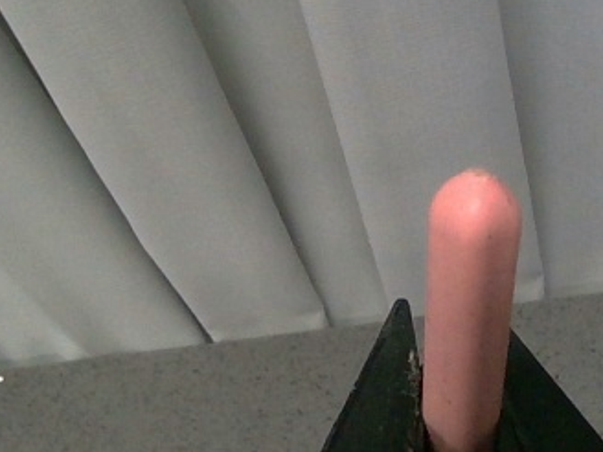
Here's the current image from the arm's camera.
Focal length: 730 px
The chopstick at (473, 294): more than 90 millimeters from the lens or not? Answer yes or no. no
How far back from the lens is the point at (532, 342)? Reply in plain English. 436 millimeters, roughly.
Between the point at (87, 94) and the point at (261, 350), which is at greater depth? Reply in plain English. The point at (261, 350) sits farther back.
